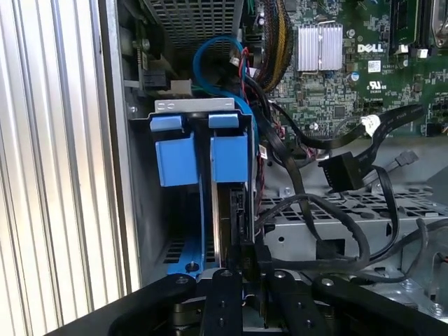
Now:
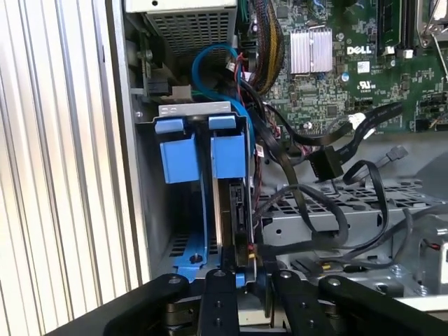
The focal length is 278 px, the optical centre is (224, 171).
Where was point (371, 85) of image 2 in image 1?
[381, 86]
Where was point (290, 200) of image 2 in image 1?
[293, 205]
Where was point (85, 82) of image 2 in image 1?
[80, 75]
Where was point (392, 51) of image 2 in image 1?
[405, 50]
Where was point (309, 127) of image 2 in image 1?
[315, 128]
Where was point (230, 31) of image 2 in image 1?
[236, 21]
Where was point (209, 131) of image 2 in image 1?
[209, 130]
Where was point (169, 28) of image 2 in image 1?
[168, 15]
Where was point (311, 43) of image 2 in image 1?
[320, 39]
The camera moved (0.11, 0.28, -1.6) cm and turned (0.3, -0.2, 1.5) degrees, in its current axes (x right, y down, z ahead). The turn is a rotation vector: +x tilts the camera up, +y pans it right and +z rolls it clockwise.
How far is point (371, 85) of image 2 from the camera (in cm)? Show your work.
Match in image 1: (381, 86)
Lens distortion: small
Without the rotation = (381, 86) rotated by (-0.3, 0.2, -1.5) degrees = (380, 83)
Shift in x = 380 - 371 = 9 px, too small to triangulate
Depth: about 30.1 cm
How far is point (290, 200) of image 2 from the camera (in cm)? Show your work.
Match in image 1: (293, 205)
Lens distortion: small
Without the rotation = (293, 205) rotated by (-0.3, 0.2, -1.5) degrees = (295, 205)
Shift in x = 295 - 290 = 5 px, too small to triangulate
Depth: about 27.5 cm
